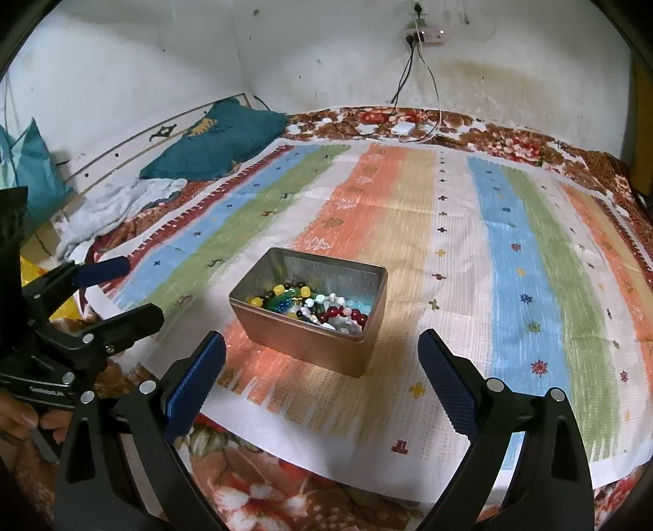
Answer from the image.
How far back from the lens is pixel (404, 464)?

The camera is 146 mm from pixel (404, 464).

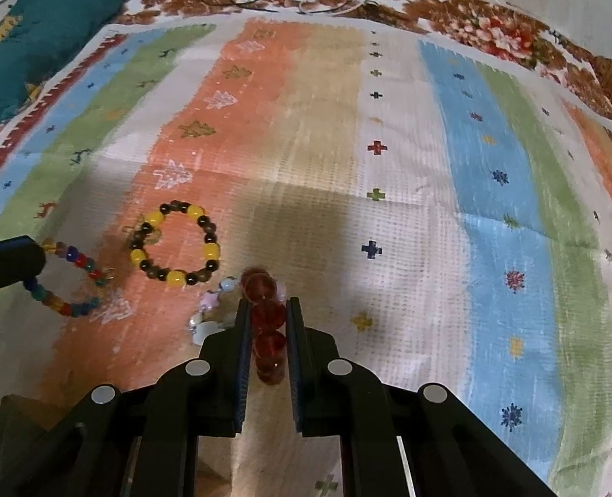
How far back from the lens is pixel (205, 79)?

The camera is 362 mm from pixel (205, 79).

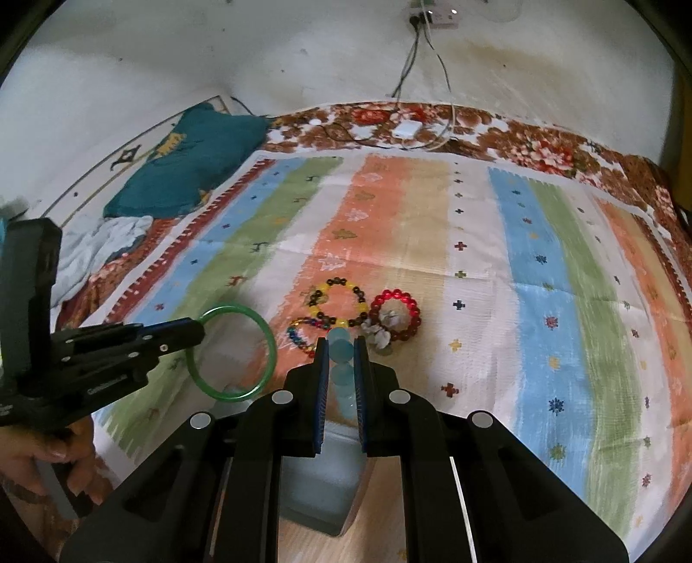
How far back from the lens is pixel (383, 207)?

The camera is 496 mm from pixel (383, 207).

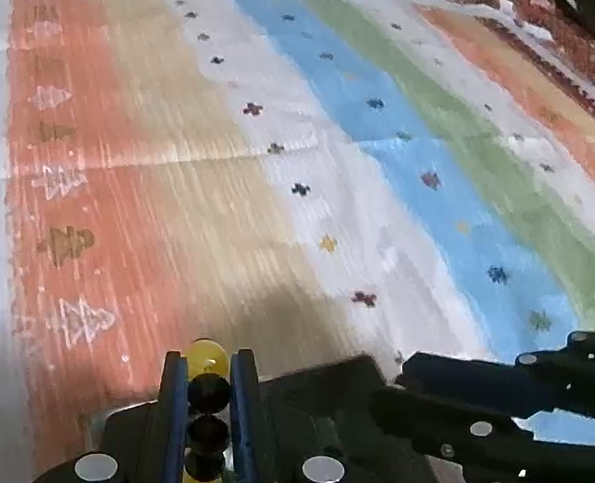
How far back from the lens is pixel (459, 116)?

The camera is 613 mm from pixel (459, 116).

